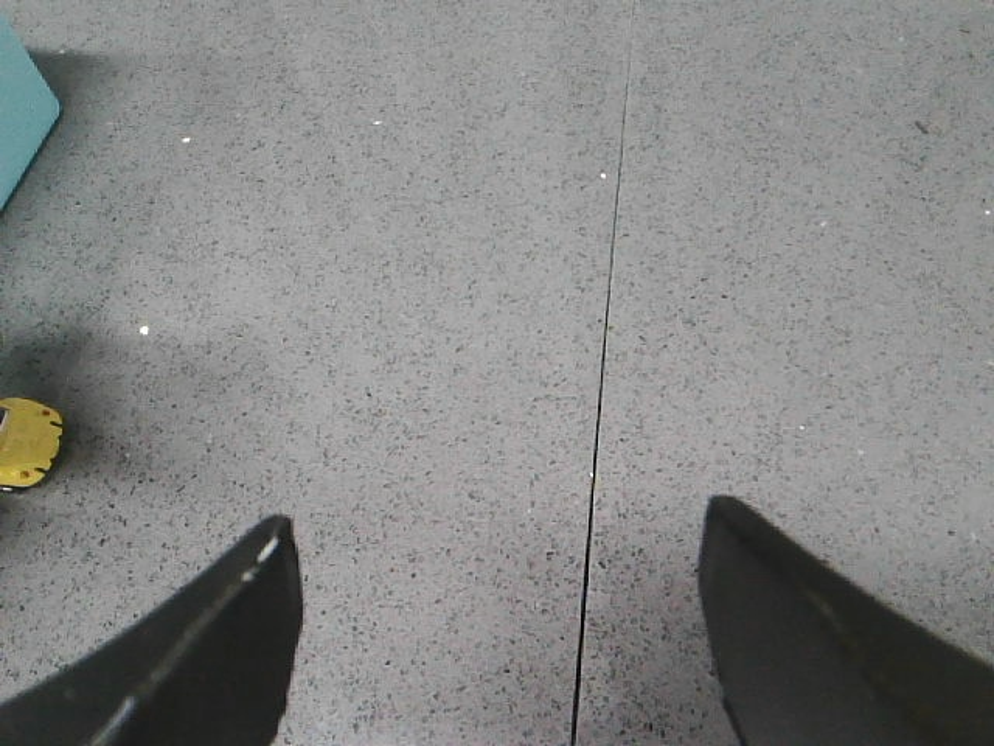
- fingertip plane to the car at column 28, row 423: 0.246 meters
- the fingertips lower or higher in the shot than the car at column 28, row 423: Lower
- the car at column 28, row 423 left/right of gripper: Left
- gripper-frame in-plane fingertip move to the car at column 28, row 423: Left: 0.234 meters, then down: 0.095 meters
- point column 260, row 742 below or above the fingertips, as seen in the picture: Below
